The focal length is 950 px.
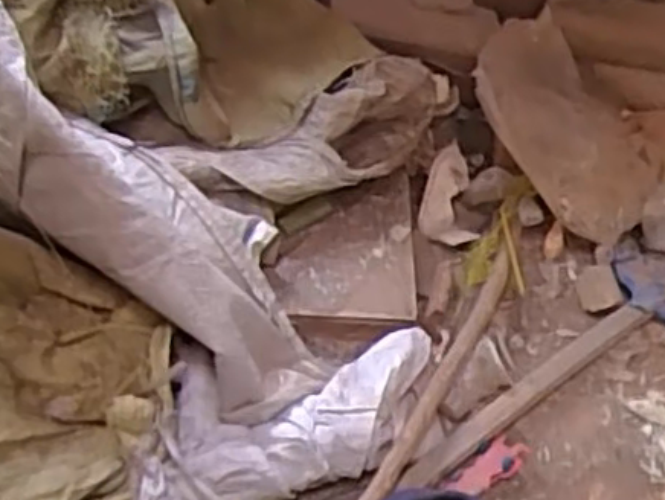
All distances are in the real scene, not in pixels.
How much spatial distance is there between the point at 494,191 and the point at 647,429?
1.209 ft

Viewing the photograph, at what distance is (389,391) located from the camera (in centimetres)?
106.1

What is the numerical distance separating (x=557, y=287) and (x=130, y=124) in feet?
1.992

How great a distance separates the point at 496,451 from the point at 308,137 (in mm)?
456

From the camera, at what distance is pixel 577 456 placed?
112.3 cm

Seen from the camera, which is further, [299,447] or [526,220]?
[526,220]

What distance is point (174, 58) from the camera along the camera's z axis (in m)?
1.185

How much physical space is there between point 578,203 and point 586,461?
0.351 meters

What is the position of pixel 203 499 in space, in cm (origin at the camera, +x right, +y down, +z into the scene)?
(-13.3, 25.7, 99.4)

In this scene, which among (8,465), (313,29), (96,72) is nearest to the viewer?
(8,465)

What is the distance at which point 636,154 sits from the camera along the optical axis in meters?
1.315

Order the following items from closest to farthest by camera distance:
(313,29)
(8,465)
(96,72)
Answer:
(8,465)
(96,72)
(313,29)

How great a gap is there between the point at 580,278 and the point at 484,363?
20.8 centimetres

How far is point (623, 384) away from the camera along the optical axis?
3.857 ft

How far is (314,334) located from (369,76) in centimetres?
33.7

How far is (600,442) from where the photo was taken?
1140 mm

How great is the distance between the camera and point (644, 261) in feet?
4.218

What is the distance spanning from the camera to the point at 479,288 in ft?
4.010

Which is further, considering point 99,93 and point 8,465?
point 99,93

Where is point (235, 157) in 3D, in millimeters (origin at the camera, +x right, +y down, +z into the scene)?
(-123, -117, 1212)

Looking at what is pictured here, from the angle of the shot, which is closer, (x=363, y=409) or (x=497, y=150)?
(x=363, y=409)

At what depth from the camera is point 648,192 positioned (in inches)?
51.55

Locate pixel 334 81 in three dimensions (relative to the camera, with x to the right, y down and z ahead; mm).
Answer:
(3, -218, 1231)
